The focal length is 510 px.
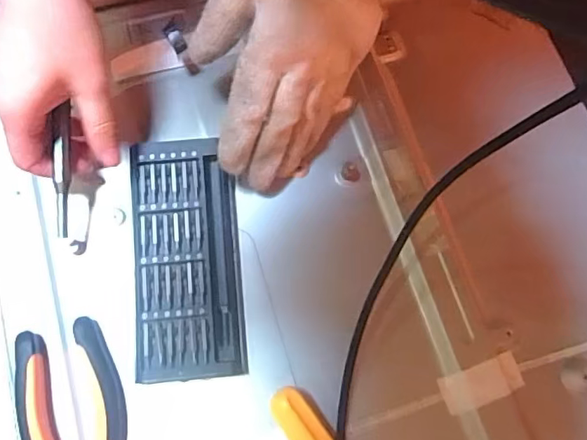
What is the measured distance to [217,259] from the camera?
0.327 meters

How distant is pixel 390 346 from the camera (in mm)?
326

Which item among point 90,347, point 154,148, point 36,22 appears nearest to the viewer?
point 36,22

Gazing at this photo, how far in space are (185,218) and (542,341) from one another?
0.244 metres

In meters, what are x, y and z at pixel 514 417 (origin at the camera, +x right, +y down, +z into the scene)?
(0.135, 0.121, 0.311)

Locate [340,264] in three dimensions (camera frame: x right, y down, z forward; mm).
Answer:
(32, 30, 343)

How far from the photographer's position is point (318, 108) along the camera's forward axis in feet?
1.083

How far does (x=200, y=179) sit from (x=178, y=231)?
0.124 ft

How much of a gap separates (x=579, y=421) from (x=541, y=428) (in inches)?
1.03

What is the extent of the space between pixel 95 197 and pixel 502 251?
28.0 centimetres

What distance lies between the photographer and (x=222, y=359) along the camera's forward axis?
0.310 meters

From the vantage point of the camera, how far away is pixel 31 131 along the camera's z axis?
0.291 m

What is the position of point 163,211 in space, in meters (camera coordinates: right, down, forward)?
(-0.085, -0.006, 0.331)

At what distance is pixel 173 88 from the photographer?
0.372 meters

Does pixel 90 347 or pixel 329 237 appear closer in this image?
pixel 90 347

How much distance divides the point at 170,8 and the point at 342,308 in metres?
0.255

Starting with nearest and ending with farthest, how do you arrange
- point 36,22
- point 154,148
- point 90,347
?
point 36,22, point 90,347, point 154,148

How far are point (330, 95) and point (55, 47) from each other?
0.165 metres

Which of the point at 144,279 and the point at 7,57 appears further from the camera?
the point at 144,279

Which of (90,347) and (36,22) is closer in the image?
(36,22)

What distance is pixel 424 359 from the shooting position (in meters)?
0.323

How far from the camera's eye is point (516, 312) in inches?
13.09

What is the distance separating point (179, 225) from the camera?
1.079 ft
